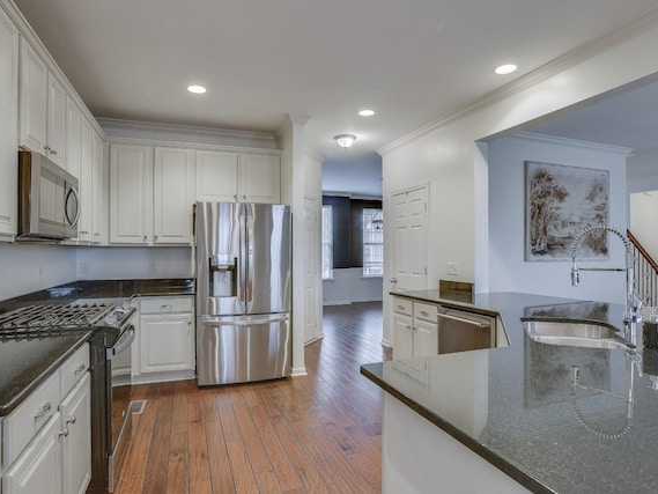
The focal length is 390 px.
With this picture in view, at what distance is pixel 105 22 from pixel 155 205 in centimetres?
196

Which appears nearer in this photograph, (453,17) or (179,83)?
(453,17)

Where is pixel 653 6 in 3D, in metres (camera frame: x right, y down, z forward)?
(1.72, -1.28, 2.07)

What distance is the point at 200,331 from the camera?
365cm

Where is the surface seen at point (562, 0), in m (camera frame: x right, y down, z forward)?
(1.23, -1.29, 2.05)

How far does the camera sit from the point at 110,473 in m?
2.05

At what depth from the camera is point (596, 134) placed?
435 centimetres

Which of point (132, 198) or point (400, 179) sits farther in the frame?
point (400, 179)

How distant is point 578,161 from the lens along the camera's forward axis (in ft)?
15.3

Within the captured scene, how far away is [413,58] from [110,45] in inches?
79.4

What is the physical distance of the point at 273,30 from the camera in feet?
7.73

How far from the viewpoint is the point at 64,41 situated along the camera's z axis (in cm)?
246

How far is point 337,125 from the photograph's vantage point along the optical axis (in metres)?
4.17

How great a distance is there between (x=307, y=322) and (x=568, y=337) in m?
3.54

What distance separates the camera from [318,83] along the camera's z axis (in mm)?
3120

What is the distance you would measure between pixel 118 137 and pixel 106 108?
41 cm

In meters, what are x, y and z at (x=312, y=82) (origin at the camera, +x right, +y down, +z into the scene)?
(-0.13, -1.31, 3.10)

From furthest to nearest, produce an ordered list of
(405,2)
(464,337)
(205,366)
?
1. (205,366)
2. (464,337)
3. (405,2)

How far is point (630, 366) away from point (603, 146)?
14.6 feet

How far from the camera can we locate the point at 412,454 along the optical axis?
1103 mm

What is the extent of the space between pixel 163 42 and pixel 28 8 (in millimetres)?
694

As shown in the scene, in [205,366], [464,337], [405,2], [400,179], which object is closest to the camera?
[405,2]
